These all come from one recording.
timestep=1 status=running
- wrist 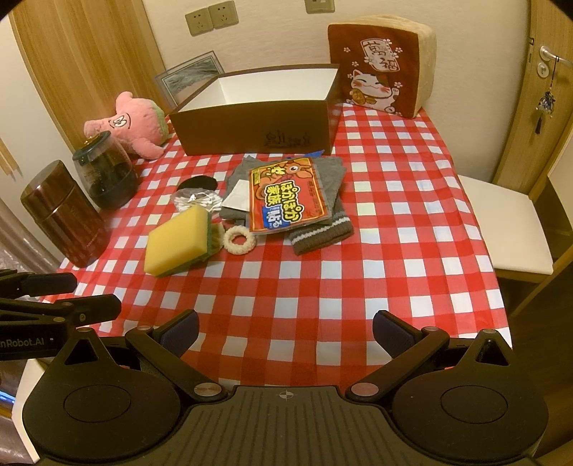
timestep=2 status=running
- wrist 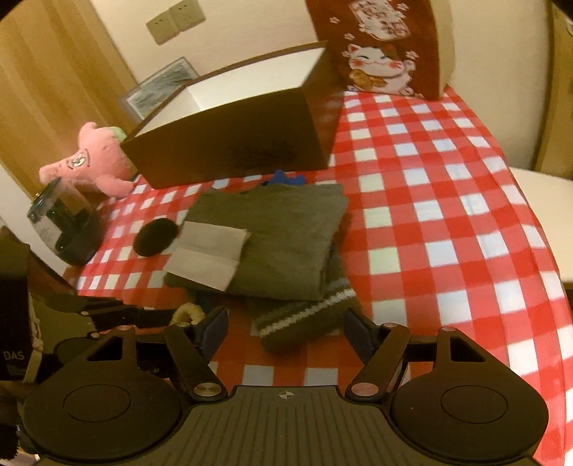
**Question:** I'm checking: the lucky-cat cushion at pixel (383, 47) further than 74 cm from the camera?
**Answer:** No.

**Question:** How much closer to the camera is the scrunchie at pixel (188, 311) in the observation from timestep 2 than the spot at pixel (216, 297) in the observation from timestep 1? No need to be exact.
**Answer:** 9 cm.

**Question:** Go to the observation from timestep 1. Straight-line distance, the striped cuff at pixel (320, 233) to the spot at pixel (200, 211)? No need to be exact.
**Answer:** 17 cm.

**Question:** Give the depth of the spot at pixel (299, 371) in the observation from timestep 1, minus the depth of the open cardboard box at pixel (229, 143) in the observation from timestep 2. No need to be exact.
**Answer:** -7 cm.

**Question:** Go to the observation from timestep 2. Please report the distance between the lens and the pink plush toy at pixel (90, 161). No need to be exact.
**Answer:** 43 cm.

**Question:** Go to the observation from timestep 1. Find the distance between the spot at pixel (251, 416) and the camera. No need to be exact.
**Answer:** 5 cm.

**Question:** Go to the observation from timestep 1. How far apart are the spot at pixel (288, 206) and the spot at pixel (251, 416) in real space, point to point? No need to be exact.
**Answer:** 32 cm.

